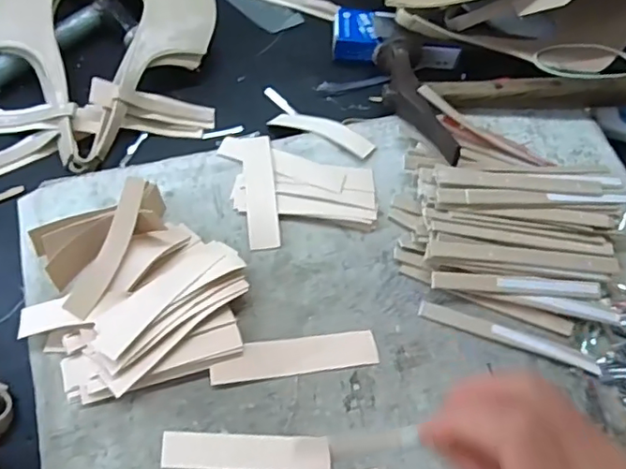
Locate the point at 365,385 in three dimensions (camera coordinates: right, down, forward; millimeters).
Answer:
(28, 81, 325)

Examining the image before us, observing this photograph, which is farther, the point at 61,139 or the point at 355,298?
the point at 61,139

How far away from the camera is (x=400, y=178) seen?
1.274ft

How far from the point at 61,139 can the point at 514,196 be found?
0.308 metres

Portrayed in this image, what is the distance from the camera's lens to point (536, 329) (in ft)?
1.151

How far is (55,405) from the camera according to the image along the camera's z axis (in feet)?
0.988

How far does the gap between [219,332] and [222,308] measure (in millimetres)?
14

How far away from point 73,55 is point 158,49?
84mm

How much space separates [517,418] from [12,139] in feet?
1.216

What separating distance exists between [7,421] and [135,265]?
105 mm

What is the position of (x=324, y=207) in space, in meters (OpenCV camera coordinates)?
(0.007, -0.019, 0.369)

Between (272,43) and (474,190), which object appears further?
(272,43)

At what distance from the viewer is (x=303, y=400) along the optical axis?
0.318 metres

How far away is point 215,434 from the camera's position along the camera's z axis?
0.305 m

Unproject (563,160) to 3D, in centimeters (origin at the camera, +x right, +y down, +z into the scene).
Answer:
(17.8, -5.4, 41.2)

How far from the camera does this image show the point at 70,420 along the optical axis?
0.979 feet

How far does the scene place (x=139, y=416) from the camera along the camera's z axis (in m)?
0.305

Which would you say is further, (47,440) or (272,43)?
(272,43)

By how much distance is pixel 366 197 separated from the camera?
0.376 metres

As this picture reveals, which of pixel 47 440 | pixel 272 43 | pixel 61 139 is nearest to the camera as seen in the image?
pixel 47 440

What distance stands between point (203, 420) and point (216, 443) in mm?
13

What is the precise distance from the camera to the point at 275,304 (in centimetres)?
34.0

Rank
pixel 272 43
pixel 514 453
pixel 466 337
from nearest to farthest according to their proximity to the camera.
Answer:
pixel 514 453, pixel 466 337, pixel 272 43
